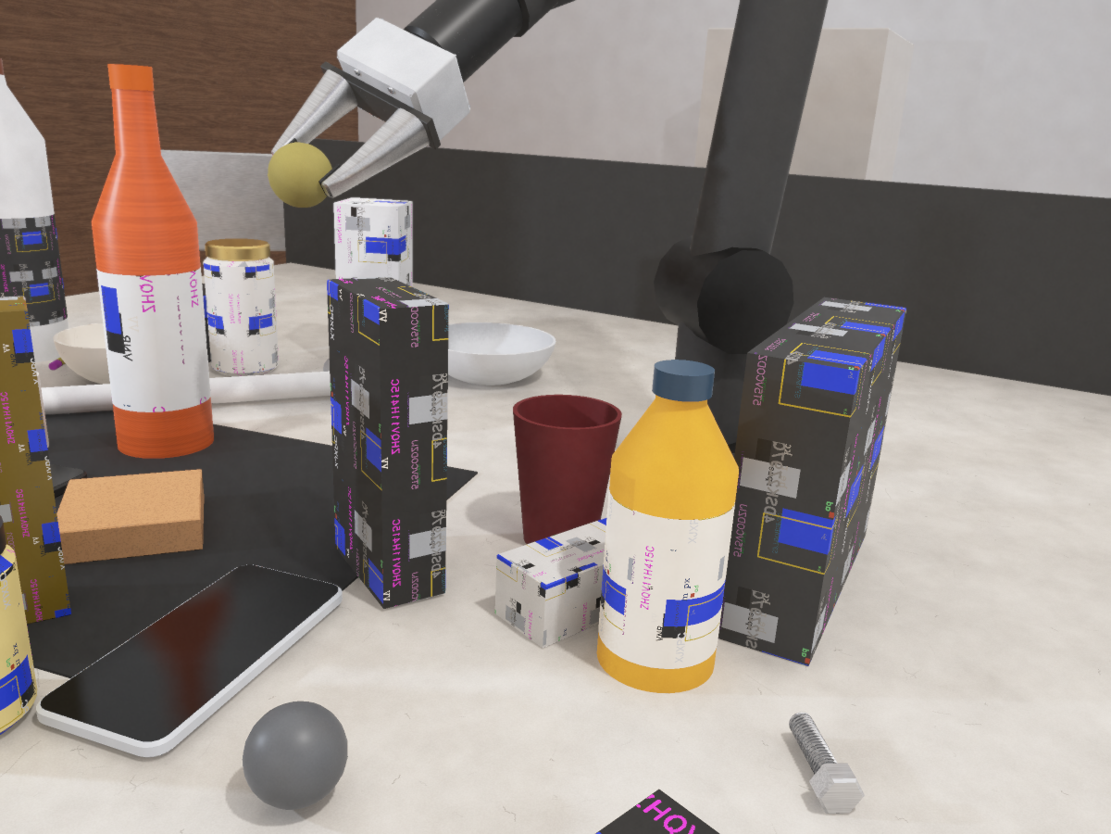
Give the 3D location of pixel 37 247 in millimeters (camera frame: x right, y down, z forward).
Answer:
(-552, -180, 936)

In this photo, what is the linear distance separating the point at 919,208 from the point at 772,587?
2.591 feet

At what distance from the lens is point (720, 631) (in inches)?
20.00

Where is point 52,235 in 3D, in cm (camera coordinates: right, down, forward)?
(-54.7, -19.7, 95.4)

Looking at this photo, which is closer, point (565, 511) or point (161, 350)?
point (565, 511)

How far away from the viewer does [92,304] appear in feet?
4.078

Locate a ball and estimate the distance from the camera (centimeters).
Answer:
(294, 755), 35.2 centimeters

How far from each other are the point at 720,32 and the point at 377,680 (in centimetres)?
243.7

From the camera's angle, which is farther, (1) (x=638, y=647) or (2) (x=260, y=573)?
(2) (x=260, y=573)

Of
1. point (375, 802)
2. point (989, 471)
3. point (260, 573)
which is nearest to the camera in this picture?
point (375, 802)

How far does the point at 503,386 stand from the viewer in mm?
965

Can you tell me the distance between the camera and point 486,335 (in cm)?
105.2

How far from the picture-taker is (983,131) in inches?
114.67

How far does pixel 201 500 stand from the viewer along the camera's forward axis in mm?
604

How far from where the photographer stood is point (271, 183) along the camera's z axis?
58.6 cm

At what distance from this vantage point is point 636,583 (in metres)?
0.444

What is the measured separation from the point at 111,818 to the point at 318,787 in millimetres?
87

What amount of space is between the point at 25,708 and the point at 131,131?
0.436 metres
